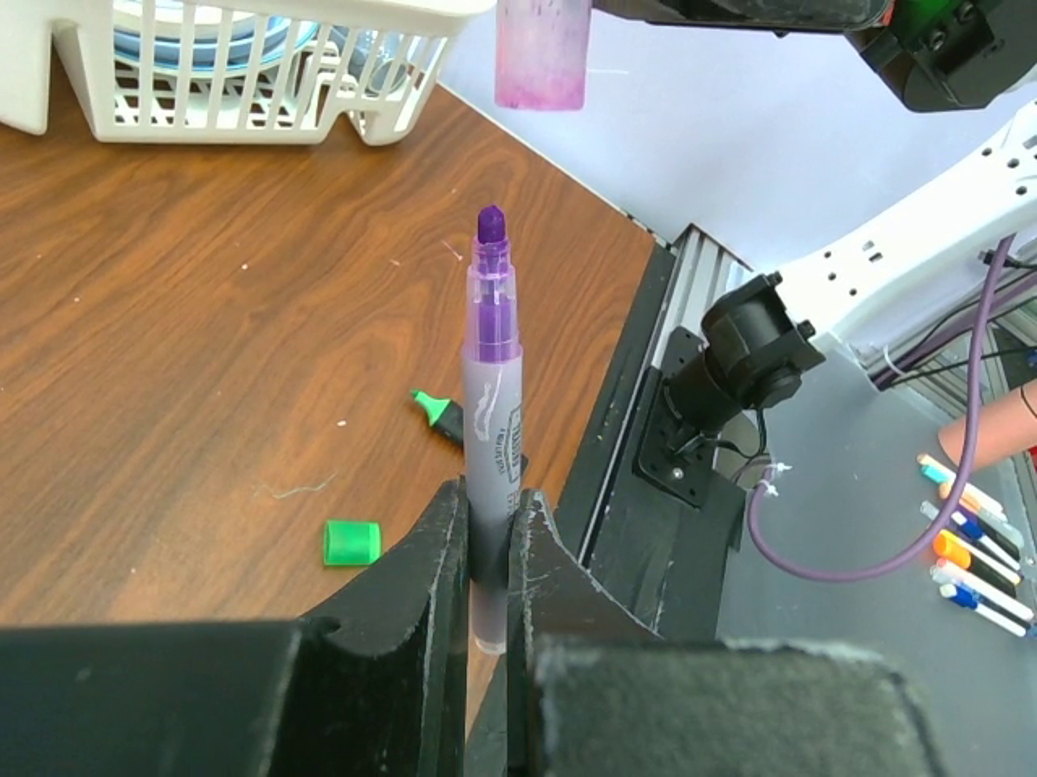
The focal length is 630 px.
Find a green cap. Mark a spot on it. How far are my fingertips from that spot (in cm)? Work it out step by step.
Where the fingertips would meet: pixel (493, 498), depth: about 14.8 cm
Green cap: pixel (350, 543), depth: about 36.8 cm
Ahead = object depth - fingertip depth = 36.8 - 14.8 = 22.0 cm
Right of the fingertips: about -9.6 cm
Down from the fingertips: about 6.3 cm
Straight-line distance = sqrt(ahead^2 + right^2 + down^2) = sqrt(22.0^2 + (-9.6)^2 + 6.3^2) = 24.8 cm
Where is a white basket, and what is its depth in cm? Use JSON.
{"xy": [362, 60], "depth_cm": 50.7}
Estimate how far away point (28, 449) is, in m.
0.328
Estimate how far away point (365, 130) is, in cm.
56.1
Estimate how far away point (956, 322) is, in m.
0.711
